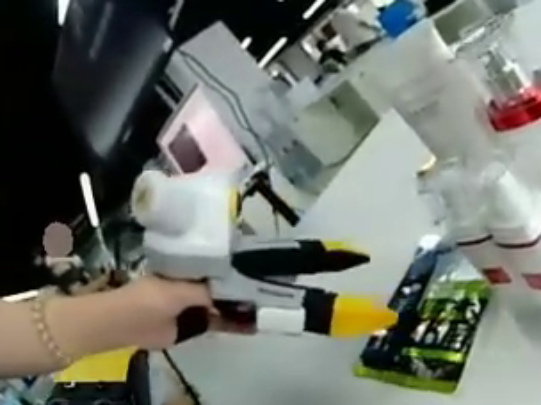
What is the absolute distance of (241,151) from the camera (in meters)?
0.837

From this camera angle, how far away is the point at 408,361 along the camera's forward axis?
257 mm

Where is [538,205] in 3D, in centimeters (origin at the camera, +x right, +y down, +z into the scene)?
(12.2, 0.2, 14.2)

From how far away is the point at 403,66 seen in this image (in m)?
0.199

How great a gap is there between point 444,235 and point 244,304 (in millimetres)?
216

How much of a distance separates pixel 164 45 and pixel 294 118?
3.447 m

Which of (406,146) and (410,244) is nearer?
(410,244)

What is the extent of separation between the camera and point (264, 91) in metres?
4.167

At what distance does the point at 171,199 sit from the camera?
24.2cm

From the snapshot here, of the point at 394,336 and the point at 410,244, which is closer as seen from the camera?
the point at 394,336

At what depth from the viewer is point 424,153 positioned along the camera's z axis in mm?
555

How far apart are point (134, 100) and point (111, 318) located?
675mm

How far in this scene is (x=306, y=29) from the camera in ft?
16.376

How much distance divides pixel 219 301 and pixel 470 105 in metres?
0.210

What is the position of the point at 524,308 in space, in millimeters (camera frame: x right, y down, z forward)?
(166, 75, 205)

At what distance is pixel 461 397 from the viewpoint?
19.6 cm

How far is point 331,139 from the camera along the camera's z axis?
395.8 centimetres

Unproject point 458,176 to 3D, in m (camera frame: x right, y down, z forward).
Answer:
(0.092, -0.013, 0.169)

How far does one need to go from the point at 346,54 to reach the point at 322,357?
4366 millimetres

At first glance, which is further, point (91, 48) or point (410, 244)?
point (91, 48)

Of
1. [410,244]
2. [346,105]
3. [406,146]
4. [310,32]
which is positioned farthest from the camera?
[310,32]

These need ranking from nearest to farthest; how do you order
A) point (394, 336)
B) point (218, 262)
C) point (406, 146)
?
point (218, 262) → point (394, 336) → point (406, 146)

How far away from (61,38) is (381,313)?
3.556 ft
